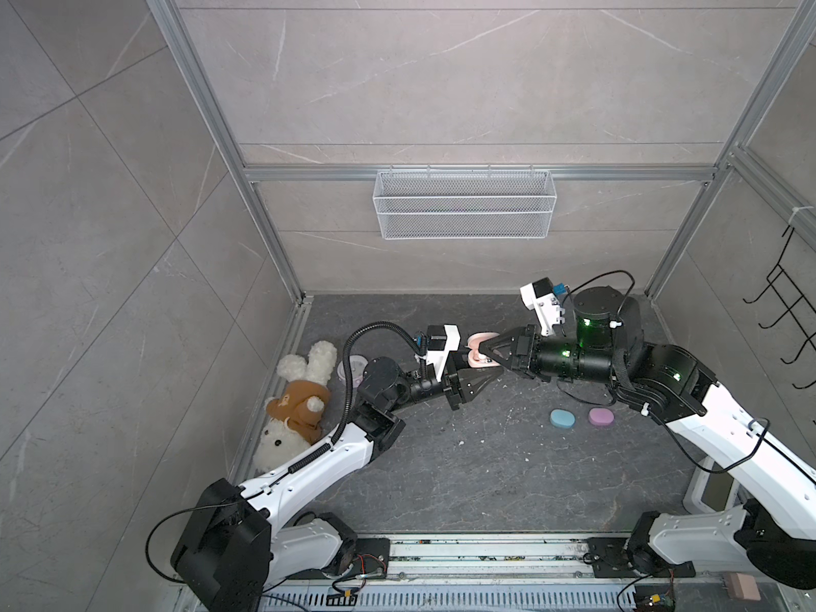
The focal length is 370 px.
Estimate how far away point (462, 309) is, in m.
1.192
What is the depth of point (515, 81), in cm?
78.8
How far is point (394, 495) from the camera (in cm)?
83.3
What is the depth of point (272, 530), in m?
0.410
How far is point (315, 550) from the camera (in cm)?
58.6
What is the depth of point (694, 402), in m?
0.401
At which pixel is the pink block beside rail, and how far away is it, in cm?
(739, 586), 70.1 cm
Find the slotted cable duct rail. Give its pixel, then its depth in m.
(491, 573), 0.741 m
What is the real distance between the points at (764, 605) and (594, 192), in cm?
96.0
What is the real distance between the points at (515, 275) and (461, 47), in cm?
63.8
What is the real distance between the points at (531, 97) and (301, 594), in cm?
111.9
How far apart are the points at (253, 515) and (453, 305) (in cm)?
86.0
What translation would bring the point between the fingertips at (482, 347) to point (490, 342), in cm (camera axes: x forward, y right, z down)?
-1.7, 1.1, -0.9
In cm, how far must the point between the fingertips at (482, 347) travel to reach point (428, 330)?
8.8
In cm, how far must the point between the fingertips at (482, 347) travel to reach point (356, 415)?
23.0
